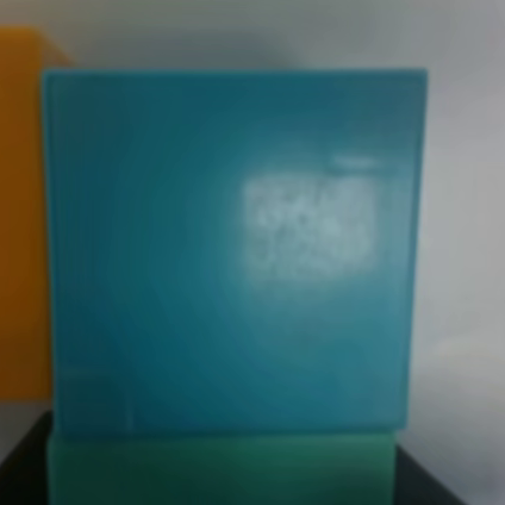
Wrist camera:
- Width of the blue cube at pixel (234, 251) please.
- roughly 1.6 inches
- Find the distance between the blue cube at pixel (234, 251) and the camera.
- roughly 3.2 inches
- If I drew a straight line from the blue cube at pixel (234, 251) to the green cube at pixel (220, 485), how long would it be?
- roughly 1.1 inches
